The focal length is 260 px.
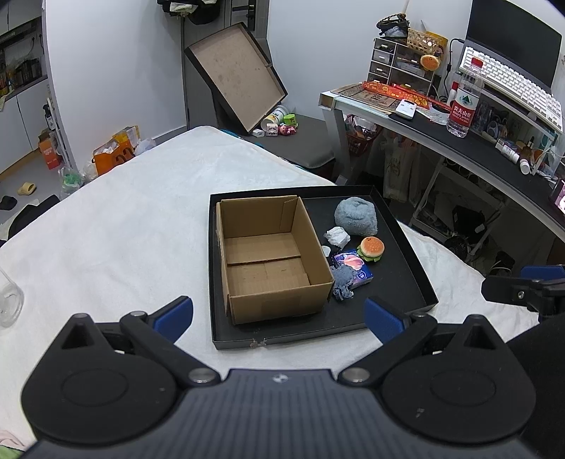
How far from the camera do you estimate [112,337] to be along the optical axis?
0.08 metres

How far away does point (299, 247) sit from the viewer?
0.51 m

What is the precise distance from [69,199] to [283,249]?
669mm

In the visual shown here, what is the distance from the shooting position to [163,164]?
73.3 centimetres

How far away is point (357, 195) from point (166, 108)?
5.206ft

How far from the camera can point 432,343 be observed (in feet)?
0.26

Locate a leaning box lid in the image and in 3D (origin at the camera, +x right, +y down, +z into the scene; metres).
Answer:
[237,76], at (-0.164, -0.631, 0.884)

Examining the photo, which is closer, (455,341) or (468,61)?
(455,341)

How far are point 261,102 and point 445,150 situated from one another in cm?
76.6

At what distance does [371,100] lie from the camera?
595 millimetres

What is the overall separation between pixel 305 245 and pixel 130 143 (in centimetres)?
151.5

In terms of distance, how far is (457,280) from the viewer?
0.49m

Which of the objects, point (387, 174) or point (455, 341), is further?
point (387, 174)

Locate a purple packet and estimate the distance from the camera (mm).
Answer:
(355, 267), 484 mm

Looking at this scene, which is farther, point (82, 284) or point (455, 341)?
point (82, 284)

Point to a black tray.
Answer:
(406, 247)

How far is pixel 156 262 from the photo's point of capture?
0.49m

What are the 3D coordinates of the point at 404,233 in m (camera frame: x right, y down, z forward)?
(0.279, -0.007, 0.539)

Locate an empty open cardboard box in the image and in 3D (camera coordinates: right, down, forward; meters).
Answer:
(268, 260), at (-0.019, 0.043, 0.493)

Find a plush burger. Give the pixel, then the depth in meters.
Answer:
(372, 248), 0.507 meters

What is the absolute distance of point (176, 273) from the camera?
0.47 metres

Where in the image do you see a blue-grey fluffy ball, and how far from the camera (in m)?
[357,216], 0.521 m

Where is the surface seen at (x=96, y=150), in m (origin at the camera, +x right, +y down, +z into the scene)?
(-1.000, -0.477, 1.126)
